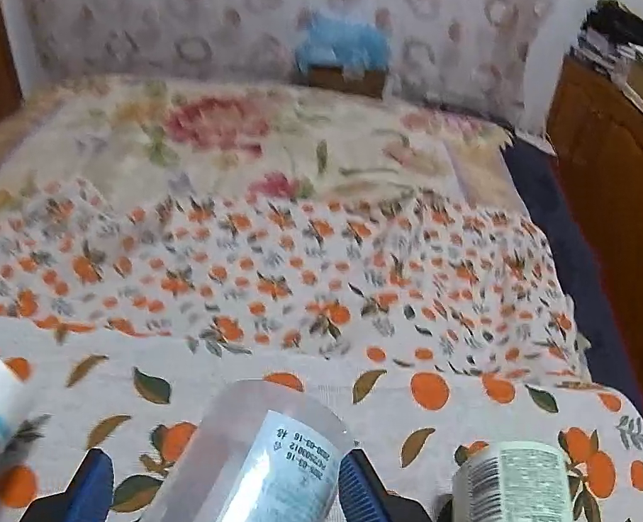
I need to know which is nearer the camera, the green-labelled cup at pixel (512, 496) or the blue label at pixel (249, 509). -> blue label
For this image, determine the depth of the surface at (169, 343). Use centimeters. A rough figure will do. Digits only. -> 20
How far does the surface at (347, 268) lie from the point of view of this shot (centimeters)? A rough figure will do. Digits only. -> 65
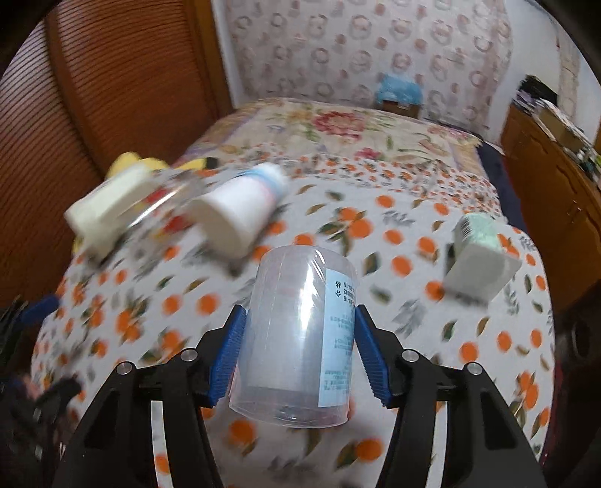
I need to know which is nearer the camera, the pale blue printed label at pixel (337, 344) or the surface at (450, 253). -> pale blue printed label at pixel (337, 344)
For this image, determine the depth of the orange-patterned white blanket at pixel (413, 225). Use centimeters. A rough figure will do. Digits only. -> 23
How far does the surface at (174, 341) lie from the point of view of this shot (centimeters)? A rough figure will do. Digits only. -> 18
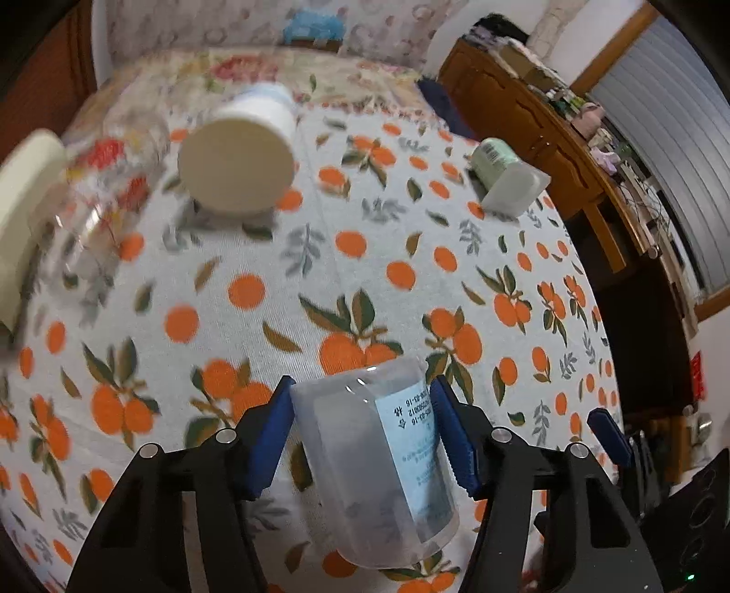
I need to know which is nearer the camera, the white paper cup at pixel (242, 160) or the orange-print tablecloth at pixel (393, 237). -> white paper cup
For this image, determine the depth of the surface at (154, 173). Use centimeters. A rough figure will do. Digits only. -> 15
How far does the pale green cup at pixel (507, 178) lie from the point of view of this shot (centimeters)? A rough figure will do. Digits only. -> 21
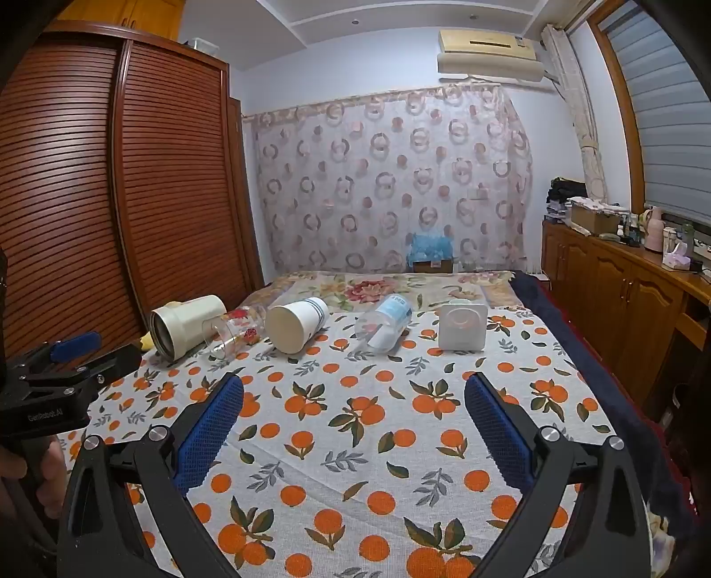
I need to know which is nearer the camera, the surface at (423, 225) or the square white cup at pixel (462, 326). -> square white cup at pixel (462, 326)
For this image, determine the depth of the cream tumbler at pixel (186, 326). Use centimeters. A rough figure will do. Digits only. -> 38
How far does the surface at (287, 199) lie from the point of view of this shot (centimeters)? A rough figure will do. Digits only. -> 224
